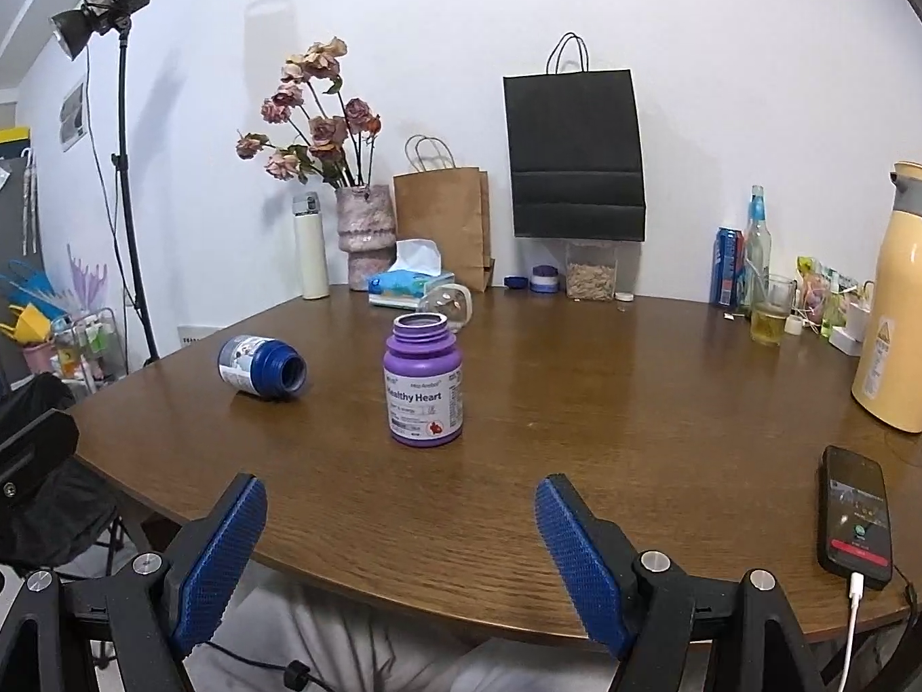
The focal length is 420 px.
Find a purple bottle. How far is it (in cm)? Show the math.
Pixel: (423, 393)
Opposite edges: (384, 381), (462, 377)
Apparent size = √((462 - 384)² + (381 - 377)²) = 78 px
Actual size ≈ 6.0 cm
Depth = focal length · actual size / apparent size = 420 · 6.0 / 78 = 32.3 cm
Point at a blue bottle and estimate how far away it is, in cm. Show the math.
Pixel: (258, 367)
Opposite edges: (254, 396), (270, 337)
Apparent size = √((270 - 254)² + (396 - 337)²) = 61 px
Actual size ≈ 6.4 cm
Depth = focal length · actual size / apparent size = 420 · 6.4 / 61 = 44.1 cm
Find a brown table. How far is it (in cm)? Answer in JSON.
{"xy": [611, 412], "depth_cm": 35.0}
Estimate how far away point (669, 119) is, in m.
0.602
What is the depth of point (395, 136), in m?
0.862
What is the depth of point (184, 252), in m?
1.295
